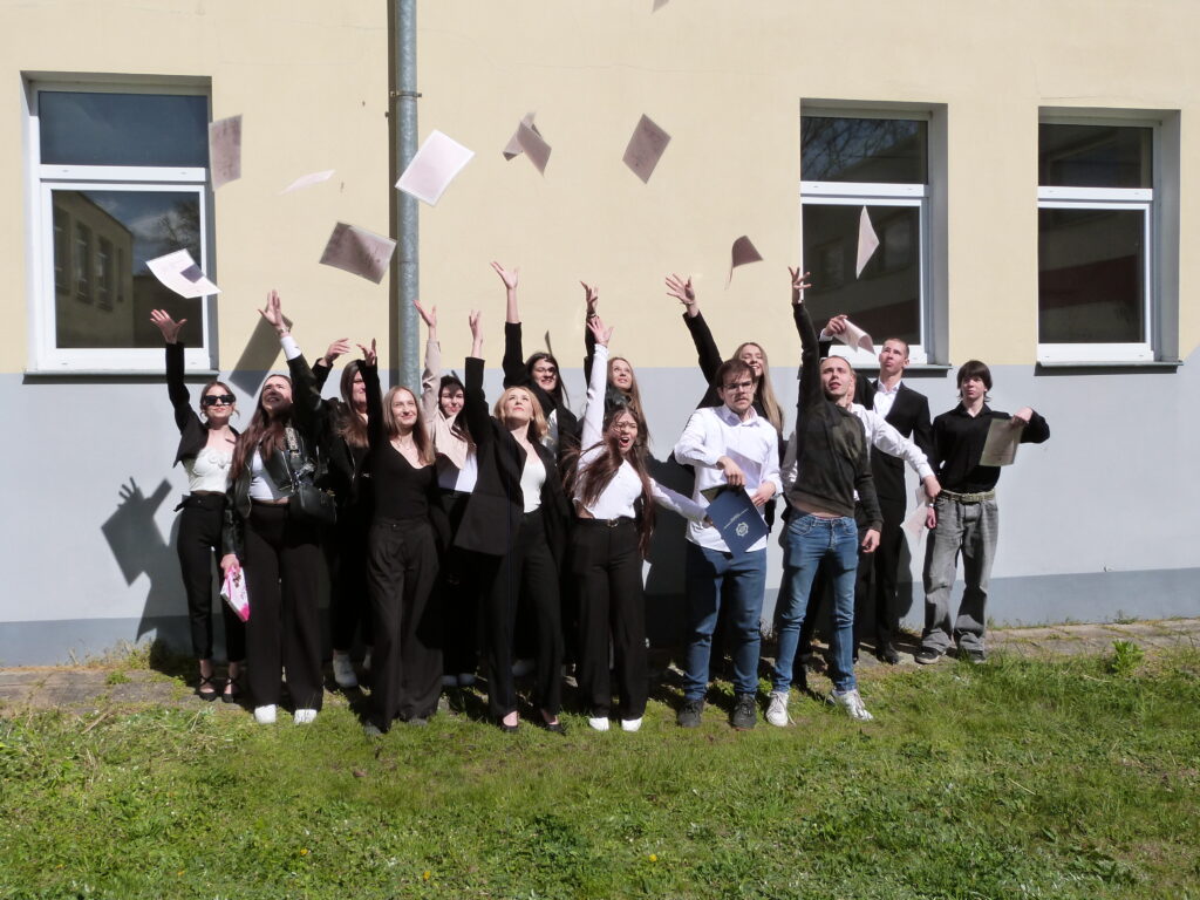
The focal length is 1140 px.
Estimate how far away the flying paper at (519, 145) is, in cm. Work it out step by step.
Endpoints: (535, 124), (503, 156)
Physical size: about 24.9 cm
Apparent size = sqrt((535 - 503)^2 + (156 - 124)^2) = 45 px
Depth = focal length * physical size / apparent size = 1140 * 24.9 / 45 = 630.8 cm
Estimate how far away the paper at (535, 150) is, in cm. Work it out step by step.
Endpoints: (519, 125), (547, 165)
Physical size: about 26.9 cm
Apparent size = sqrt((547 - 519)^2 + (165 - 125)^2) = 49 px
Depth = focal length * physical size / apparent size = 1140 * 26.9 / 49 = 625.8 cm
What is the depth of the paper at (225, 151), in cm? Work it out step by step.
Endpoints: (225, 117), (225, 185)
Physical size: about 30.1 cm
Apparent size = 185 - 117 = 68 px
Depth = focal length * physical size / apparent size = 1140 * 30.1 / 68 = 504.6 cm
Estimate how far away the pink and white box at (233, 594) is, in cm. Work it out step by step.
Endpoints: (235, 567), (244, 622)
Physical size: about 28.1 cm
Apparent size = sqrt((244 - 235)^2 + (622 - 567)^2) = 56 px
Depth = focal length * physical size / apparent size = 1140 * 28.1 / 56 = 572.0 cm
